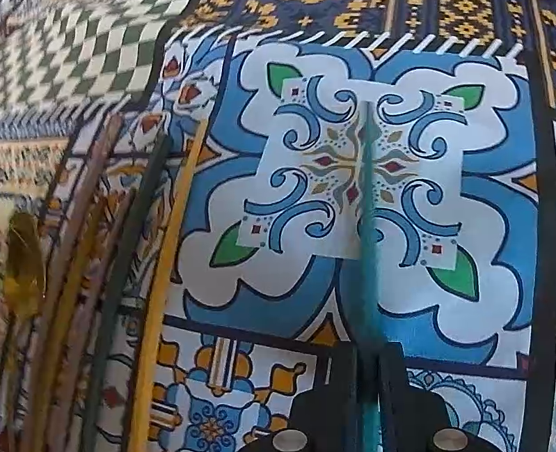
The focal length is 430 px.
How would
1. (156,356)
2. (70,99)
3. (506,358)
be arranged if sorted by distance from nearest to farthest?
(506,358)
(156,356)
(70,99)

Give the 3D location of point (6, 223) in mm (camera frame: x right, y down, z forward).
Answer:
(-149, -4, 201)

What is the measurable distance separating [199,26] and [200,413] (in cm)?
17.7

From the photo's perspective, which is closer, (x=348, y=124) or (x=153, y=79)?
(x=348, y=124)

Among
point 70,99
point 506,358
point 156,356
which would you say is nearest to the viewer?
point 506,358

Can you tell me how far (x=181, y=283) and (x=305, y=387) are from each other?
58 millimetres

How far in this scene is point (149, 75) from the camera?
0.677 feet

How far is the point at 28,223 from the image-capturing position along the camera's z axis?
17.9 cm

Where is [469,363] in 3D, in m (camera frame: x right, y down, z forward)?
(0.056, 0.041, 0.114)

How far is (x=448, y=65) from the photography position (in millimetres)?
160

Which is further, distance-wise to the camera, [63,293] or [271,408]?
[63,293]

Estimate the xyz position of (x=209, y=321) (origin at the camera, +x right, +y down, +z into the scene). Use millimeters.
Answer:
(-24, 32, 144)

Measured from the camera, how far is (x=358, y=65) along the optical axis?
17.0cm

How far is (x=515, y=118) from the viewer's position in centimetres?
14.2

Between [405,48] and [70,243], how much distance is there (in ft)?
0.556

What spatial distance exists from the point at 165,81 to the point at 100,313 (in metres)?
0.112

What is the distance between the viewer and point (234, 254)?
0.150 m

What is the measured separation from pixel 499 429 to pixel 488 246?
0.058 m

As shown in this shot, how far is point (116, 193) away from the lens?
0.594 ft

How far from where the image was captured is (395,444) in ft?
0.235

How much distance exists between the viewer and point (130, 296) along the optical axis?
0.158 m

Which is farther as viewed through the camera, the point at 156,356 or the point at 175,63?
the point at 175,63

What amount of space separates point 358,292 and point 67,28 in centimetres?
26.7
